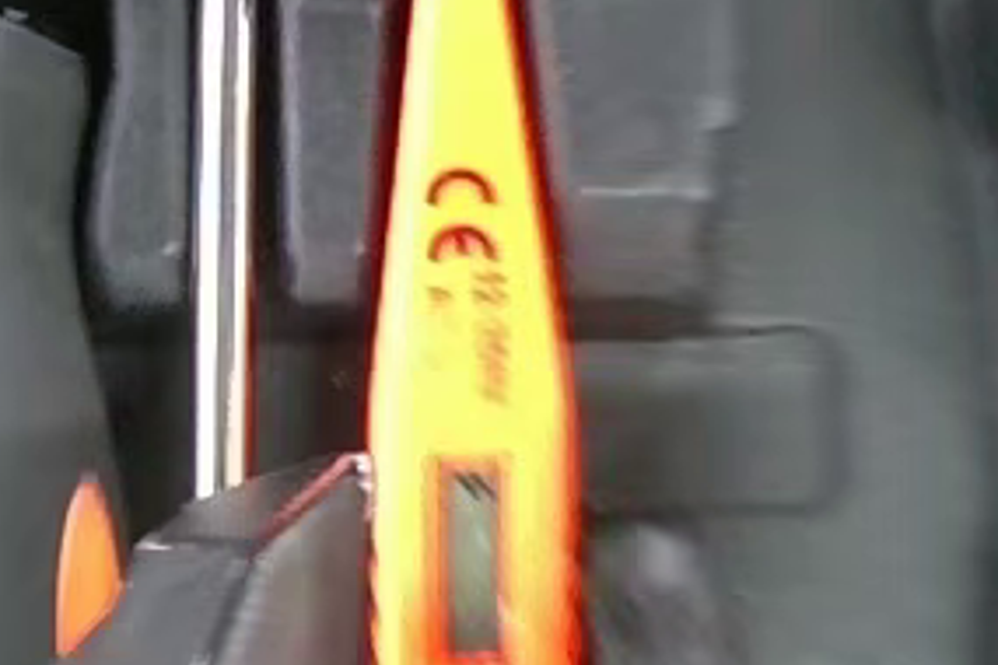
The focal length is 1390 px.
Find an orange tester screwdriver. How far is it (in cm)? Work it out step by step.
Location: (477, 628)
Endpoints: (371, 397), (567, 391)
Span in the image = sqrt((567 - 371)^2 + (397 - 391)^2) = 196 px
Real span ≈ 1.7 cm
Depth = focal length * real span / span in the image = 1390 * 1.7 / 196 = 12.1 cm
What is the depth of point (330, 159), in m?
0.121
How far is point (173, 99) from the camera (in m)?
0.119
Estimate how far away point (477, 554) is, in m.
0.115
